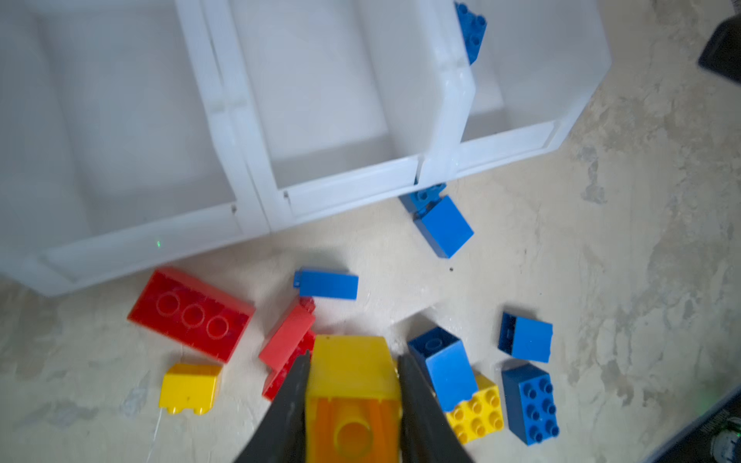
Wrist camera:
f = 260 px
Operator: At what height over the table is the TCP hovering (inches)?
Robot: 4.3 in.
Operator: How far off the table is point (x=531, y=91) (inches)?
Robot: 0.8 in.
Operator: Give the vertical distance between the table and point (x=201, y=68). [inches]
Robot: 3.2 in.
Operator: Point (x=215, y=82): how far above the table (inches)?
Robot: 3.2 in.
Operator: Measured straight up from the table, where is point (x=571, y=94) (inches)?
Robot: 2.1 in.
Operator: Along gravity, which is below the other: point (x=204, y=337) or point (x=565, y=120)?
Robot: Point (x=204, y=337).
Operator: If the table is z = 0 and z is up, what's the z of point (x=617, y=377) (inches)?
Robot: 0.0 in.
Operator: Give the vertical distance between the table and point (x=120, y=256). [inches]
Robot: 1.5 in.
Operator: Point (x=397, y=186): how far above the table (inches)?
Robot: 1.4 in.
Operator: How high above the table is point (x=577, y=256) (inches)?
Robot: 0.0 in.
